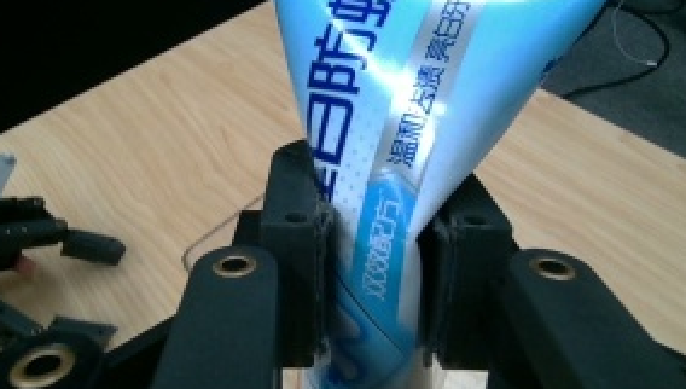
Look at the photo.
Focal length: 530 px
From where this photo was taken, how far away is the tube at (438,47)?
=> About 7.9 centimetres
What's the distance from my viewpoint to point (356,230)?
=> About 8.4 centimetres
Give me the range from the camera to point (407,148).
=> About 8.0 centimetres
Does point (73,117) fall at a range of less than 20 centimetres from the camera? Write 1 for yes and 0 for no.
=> 0
